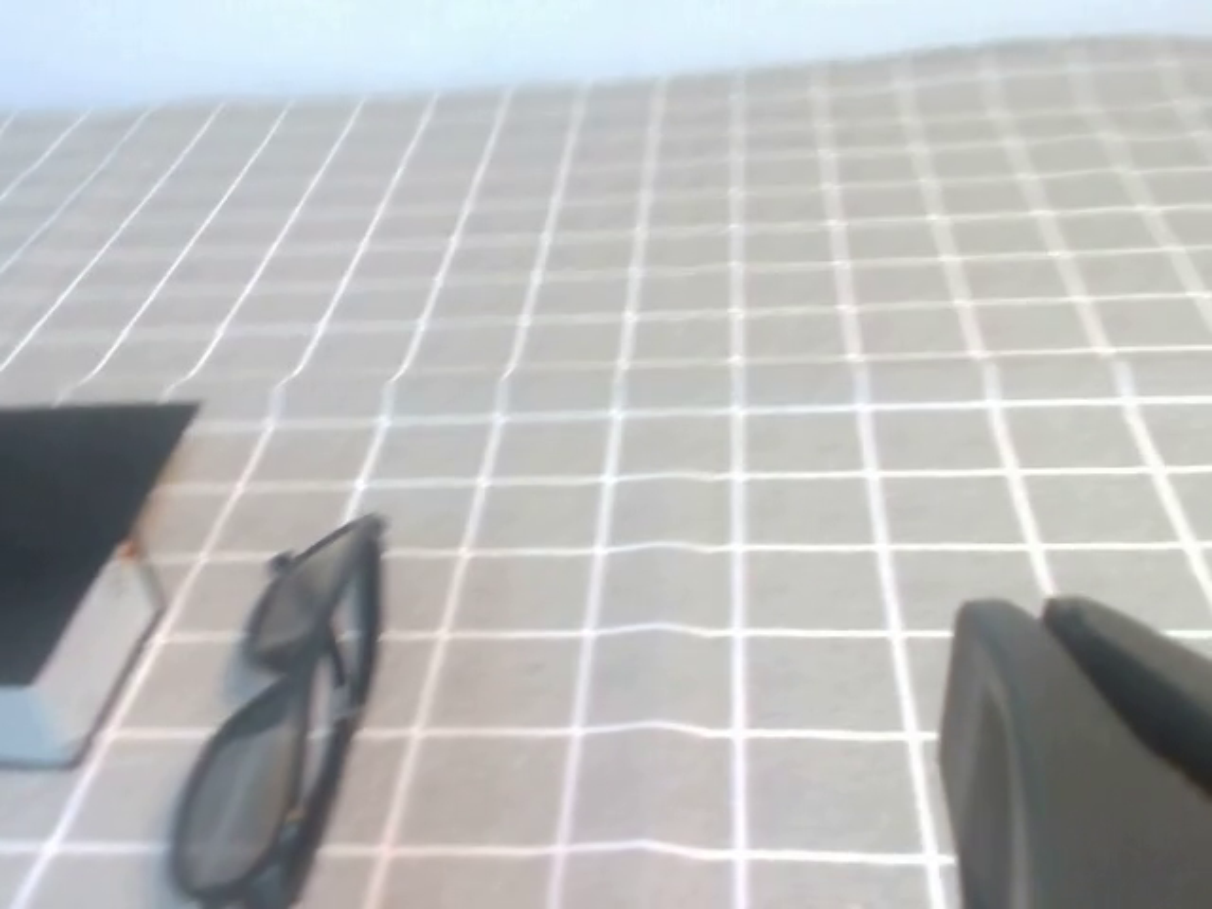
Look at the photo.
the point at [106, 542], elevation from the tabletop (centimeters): 3.5
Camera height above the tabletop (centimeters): 27.2
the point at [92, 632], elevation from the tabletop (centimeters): 2.4
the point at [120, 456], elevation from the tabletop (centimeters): 3.7
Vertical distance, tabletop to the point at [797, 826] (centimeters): 0.0
